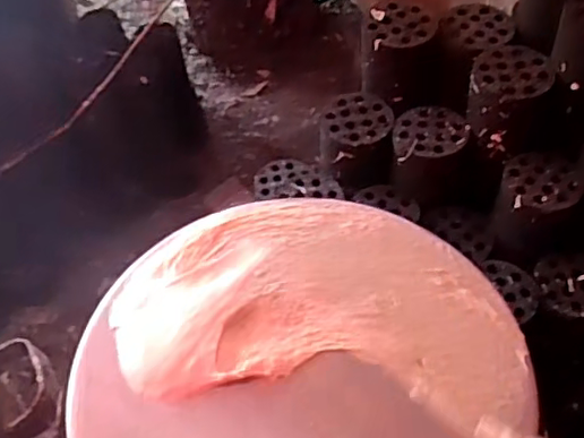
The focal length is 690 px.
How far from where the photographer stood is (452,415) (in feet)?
1.757

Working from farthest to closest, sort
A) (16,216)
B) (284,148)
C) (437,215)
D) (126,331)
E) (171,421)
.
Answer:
(284,148) → (16,216) → (437,215) → (126,331) → (171,421)

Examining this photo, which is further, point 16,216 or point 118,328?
point 16,216

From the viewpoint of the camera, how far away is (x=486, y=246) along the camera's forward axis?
0.889 metres

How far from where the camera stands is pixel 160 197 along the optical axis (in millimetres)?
1681

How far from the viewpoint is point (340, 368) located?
562 millimetres

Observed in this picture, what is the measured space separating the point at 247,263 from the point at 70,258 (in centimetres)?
110.1

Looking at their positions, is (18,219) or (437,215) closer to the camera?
(437,215)

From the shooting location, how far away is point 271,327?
58.5cm

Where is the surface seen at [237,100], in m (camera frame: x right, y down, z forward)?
(-0.153, -0.332, 1.939)

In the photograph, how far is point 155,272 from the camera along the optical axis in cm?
63.5

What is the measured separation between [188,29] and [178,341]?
5.571ft

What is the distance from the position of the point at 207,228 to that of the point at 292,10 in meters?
1.406

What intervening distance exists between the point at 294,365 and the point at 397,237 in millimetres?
174

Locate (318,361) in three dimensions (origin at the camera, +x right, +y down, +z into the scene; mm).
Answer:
(22, 118, 569)

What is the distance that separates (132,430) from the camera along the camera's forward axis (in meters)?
0.540

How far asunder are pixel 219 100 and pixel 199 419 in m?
1.503

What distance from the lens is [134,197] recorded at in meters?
1.651

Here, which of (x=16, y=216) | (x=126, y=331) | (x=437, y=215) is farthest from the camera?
(x=16, y=216)

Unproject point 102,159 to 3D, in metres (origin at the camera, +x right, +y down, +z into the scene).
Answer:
(-0.429, -0.136, 1.585)

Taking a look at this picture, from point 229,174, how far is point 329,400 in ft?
4.216

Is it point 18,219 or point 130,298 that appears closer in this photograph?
point 130,298

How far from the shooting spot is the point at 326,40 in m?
2.081
